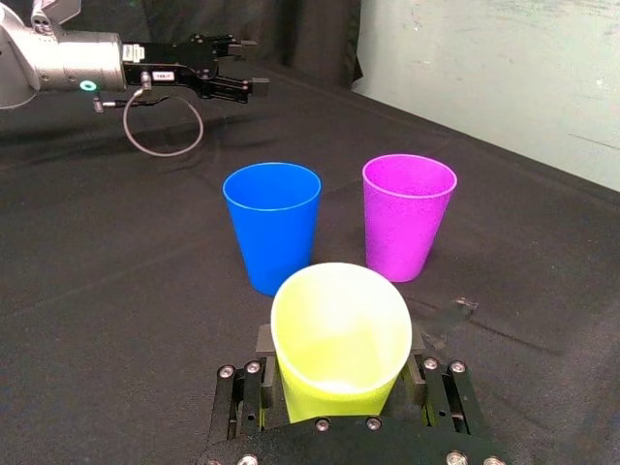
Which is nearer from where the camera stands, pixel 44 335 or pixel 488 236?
pixel 44 335

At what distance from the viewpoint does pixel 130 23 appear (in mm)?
719

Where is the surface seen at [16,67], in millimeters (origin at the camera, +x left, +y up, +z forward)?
(284, 164, 362)

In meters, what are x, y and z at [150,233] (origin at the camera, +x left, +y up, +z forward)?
(0.146, 0.004, 0.342)

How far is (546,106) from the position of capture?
0.674m

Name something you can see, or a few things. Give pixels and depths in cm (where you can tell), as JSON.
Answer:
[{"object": "purple cup", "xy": [407, 216], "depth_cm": 24.7}, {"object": "yellow-green cup", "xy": [339, 334]}, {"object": "blue cup", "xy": [272, 226], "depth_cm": 23.0}]

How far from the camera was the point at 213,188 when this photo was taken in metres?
0.407

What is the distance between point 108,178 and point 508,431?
0.433 metres

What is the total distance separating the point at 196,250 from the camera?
0.323 meters

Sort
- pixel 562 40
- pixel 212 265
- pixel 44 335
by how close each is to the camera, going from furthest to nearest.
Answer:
pixel 562 40 → pixel 212 265 → pixel 44 335

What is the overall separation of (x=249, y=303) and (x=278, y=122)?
35.9 cm

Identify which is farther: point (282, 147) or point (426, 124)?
point (426, 124)

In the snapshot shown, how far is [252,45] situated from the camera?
45.5 centimetres

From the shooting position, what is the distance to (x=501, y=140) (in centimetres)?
76.7

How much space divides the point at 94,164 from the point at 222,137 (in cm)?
16.0

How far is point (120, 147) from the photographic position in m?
0.488

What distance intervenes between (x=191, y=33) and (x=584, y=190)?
76.2 centimetres

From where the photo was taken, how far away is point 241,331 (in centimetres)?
25.4
